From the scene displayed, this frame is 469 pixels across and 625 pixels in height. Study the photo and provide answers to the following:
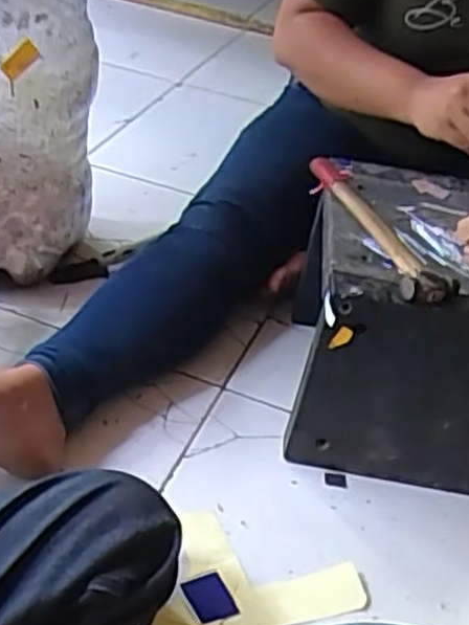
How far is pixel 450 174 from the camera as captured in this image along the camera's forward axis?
2.947ft

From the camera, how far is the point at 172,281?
867 mm

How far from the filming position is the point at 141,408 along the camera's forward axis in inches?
31.88

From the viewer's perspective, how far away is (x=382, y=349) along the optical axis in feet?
2.290

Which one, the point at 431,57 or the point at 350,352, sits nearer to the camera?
the point at 350,352

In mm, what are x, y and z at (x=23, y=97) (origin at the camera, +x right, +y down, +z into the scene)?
(-219, -221, 816)

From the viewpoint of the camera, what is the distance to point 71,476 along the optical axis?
567mm

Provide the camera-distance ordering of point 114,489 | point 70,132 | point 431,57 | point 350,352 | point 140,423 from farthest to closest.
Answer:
point 431,57 → point 70,132 → point 140,423 → point 350,352 → point 114,489

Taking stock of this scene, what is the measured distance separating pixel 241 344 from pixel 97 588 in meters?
0.478

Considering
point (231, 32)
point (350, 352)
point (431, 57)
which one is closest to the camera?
point (350, 352)

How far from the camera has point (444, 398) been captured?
28.52 inches

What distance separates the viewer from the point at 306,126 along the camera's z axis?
3.608ft

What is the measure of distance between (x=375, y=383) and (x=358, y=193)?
20.6 cm

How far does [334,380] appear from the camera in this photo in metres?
0.723

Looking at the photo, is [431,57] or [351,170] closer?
[351,170]

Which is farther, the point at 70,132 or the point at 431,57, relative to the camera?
the point at 431,57

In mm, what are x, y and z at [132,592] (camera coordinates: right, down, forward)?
(-70, 193, 518)

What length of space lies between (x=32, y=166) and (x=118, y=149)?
19.29 inches

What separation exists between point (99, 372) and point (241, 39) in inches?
49.28

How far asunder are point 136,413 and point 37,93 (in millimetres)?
351

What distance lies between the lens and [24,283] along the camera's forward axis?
3.084 ft

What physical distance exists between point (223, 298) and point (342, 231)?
200 mm

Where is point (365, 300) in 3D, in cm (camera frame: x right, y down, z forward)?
(11.0, -0.8, 67.4)
